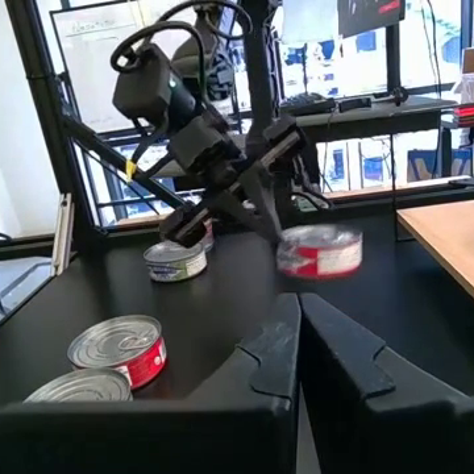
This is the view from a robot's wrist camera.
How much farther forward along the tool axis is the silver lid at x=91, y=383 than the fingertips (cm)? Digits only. 18.7
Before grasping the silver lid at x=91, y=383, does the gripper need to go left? yes
